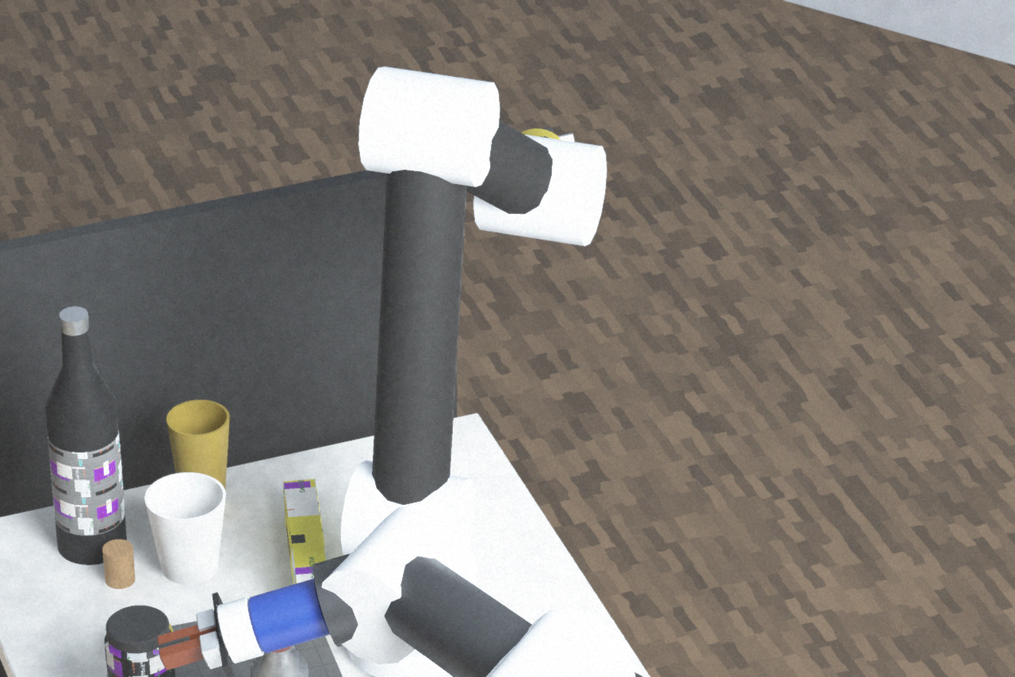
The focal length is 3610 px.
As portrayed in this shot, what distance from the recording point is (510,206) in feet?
11.94

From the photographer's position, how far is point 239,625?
3321 millimetres

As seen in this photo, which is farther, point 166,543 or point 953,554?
point 953,554

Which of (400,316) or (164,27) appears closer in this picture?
(400,316)

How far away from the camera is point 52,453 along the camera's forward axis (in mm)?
3848

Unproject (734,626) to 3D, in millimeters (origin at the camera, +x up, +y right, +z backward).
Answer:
(-395, 311, -4940)

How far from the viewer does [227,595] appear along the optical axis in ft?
12.68

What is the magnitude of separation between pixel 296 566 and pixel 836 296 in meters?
1.98

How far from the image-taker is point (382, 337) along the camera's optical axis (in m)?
3.61

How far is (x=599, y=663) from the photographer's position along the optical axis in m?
3.10

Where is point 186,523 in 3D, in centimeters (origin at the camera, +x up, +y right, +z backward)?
(-19.6, -34.0, -382.2)

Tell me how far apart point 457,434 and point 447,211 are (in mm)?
619

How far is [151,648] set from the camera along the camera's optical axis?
11.766 feet

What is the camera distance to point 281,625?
3319 mm

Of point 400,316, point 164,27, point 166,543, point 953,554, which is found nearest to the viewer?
point 400,316

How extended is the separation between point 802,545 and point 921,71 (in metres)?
1.39

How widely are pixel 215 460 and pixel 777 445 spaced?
1529 millimetres

